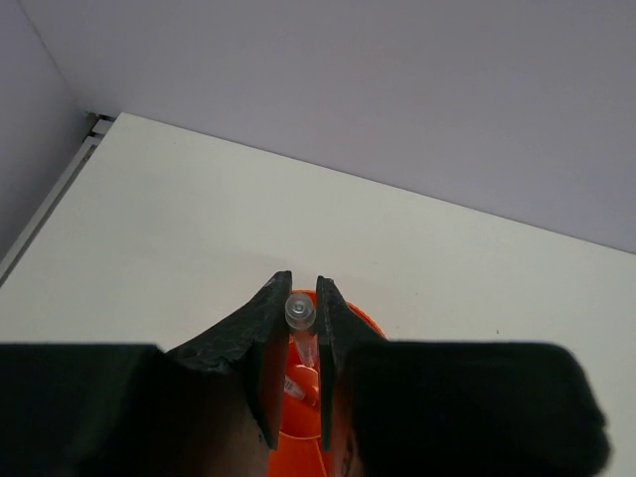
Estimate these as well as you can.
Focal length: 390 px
**Quick one: depth of the surface at x=80, y=451, in metres?**
0.031 metres

**Who is nearer to the camera, the surface at x=353, y=225 or the surface at x=599, y=126?**
the surface at x=599, y=126

**How much distance separates the camera from the surface at x=505, y=126, in metres?**
0.365 metres

**Estimate depth: the surface at x=196, y=318. Use metres.**
0.382 metres

**In this picture, how far from the camera is the surface at x=562, y=264, in metres?**
0.453 metres

**Checking: how far is the surface at x=298, y=112 from my camera right now, in metres?**
0.417 metres

